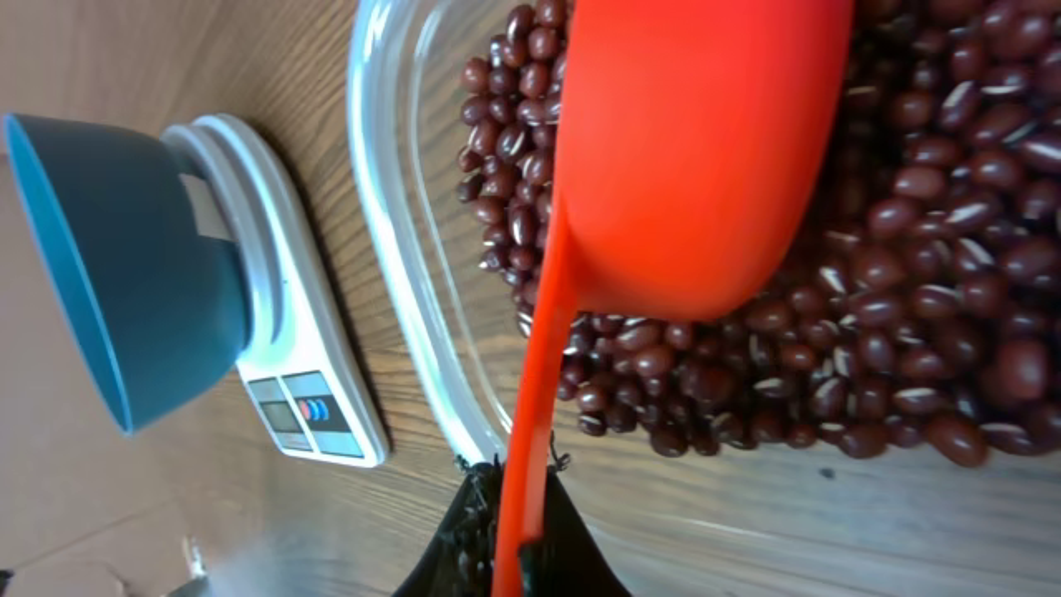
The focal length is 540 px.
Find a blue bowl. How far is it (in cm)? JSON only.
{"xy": [145, 276], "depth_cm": 23.0}
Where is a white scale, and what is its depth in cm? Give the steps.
Location: (304, 382)
Endpoints: (207, 117), (333, 461)
Size in pixels = sqrt((333 - 207)^2 + (461 - 117)^2) = 366 px
True size ≈ 20.9 cm
Distance = focal length * true size / size in pixels = 540 * 20.9 / 366 = 30.8 cm
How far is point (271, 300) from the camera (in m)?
0.284
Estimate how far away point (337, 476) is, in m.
0.372
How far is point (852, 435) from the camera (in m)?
0.086
